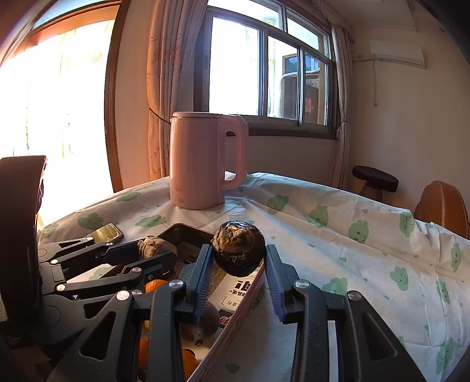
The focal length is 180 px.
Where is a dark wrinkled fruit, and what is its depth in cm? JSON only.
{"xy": [237, 241], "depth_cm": 11.1}
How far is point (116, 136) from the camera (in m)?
0.796
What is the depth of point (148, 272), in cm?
11.8
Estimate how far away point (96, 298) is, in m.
0.070
